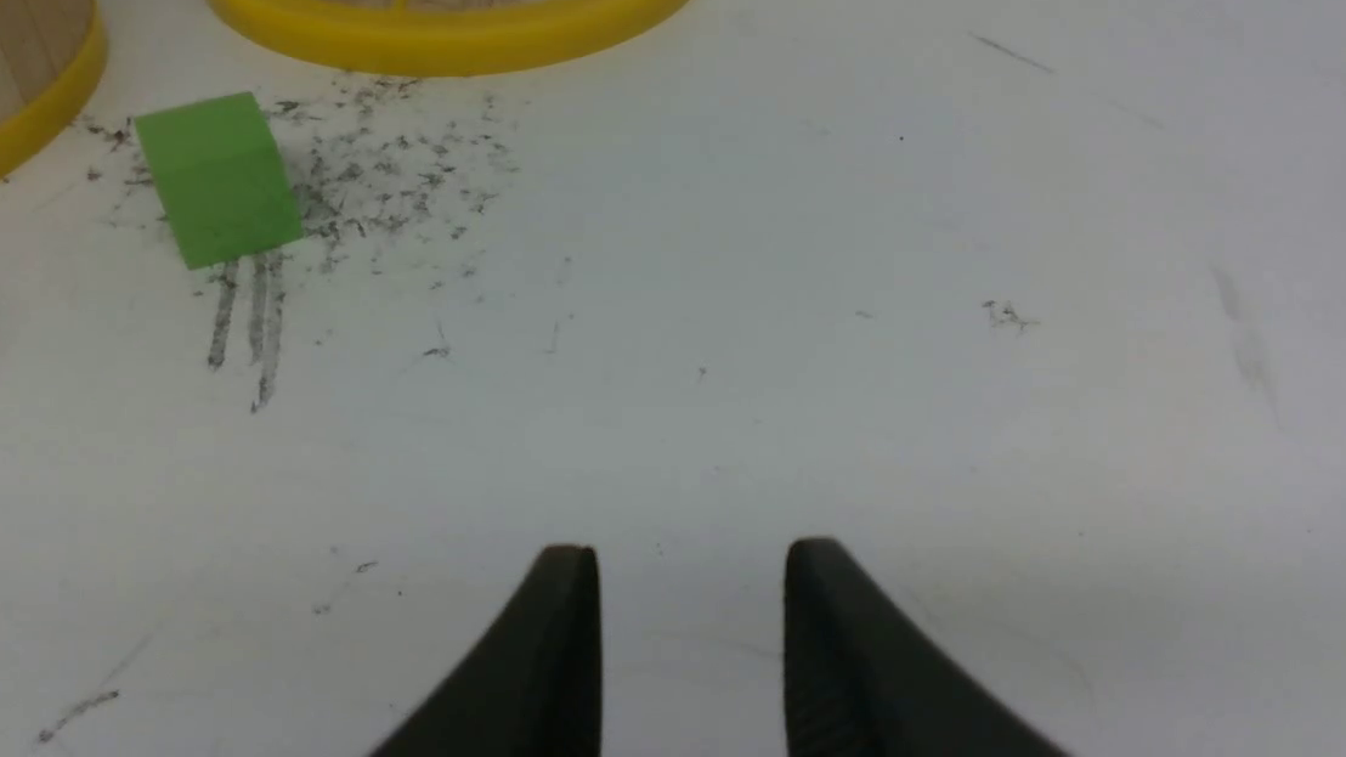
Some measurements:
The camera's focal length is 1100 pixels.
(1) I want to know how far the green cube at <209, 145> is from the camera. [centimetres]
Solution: About 32.3 centimetres from the camera.
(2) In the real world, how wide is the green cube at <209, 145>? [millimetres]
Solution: My estimate is 36 millimetres.
